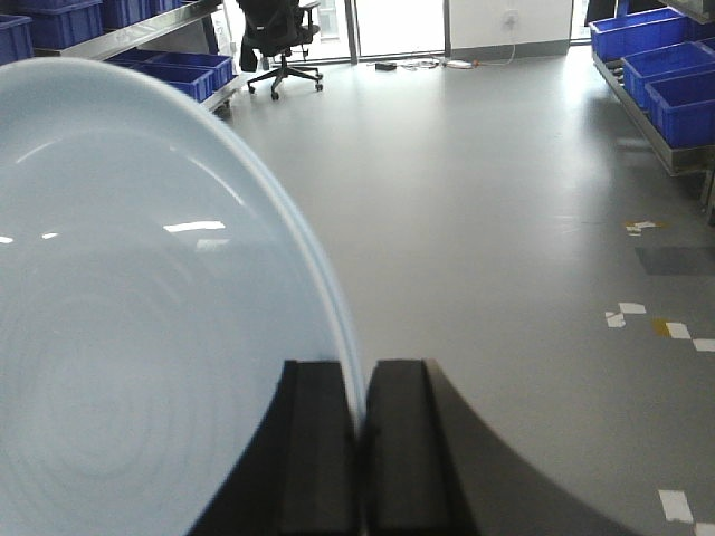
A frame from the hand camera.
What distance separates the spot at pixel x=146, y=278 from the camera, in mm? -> Depth: 152 millimeters.
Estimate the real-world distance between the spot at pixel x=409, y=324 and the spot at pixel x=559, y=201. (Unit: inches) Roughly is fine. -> Around 38 inches.
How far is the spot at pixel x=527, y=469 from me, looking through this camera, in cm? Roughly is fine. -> Estimated at 8 centimeters.
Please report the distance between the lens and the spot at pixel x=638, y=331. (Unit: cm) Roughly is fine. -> Roughly 156 centimeters from the viewpoint.
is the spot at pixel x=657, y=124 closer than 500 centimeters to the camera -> yes
